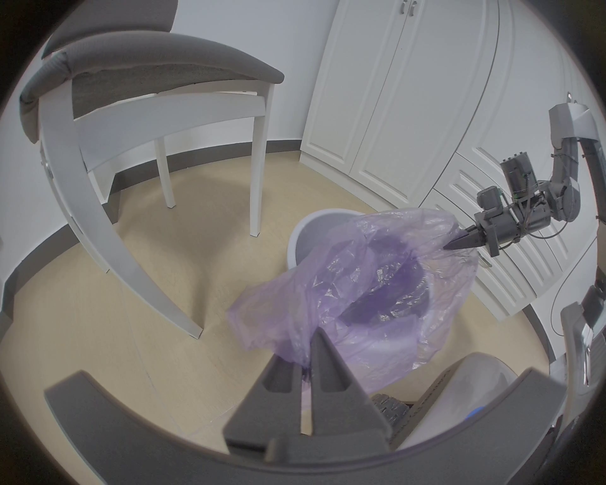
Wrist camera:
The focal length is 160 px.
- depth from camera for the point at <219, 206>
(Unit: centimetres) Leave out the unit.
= 58.0
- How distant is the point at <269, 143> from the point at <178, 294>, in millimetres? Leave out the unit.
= 1073
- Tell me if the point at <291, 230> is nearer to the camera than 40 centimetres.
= No.
